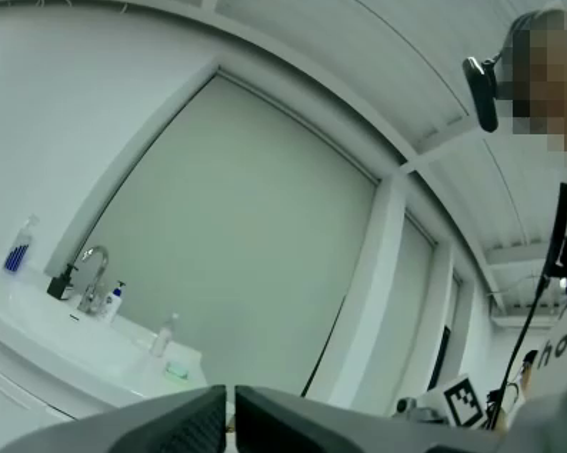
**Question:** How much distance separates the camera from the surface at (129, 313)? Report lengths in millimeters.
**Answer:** Depth: 775 millimeters.

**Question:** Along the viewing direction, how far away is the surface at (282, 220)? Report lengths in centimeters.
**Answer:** About 131.4 centimeters from the camera.

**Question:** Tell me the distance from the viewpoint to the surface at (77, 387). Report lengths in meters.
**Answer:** The camera is 0.201 meters from the surface at (77, 387).

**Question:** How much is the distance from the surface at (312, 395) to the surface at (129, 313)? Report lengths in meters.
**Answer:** I'd say 1.148 meters.

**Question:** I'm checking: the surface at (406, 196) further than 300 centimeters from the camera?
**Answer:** no

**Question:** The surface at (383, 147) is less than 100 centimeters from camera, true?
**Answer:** no

